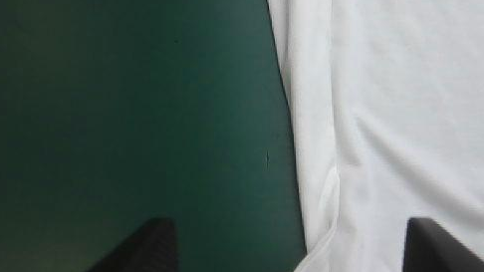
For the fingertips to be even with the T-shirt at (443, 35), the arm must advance 23.9 cm.
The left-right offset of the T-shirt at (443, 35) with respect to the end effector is 10.7 cm to the right.
